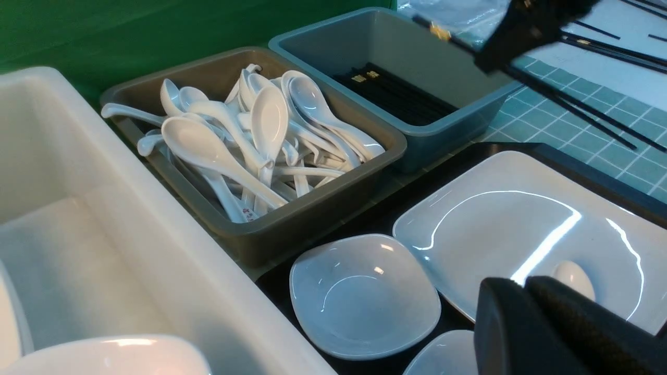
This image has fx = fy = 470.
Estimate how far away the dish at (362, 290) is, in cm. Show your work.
Actual size ≈ 12.5 cm
Edge pixels: (298, 320), (426, 275)
Size in pixels = √((426 − 298)² + (320 − 275)²) = 136 px
Distance = focal length × actual size / size in pixels = 470 × 12.5 / 136 = 43.2 cm
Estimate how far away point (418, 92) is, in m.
0.717
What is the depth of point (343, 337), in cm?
40.9
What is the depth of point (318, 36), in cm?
69.3
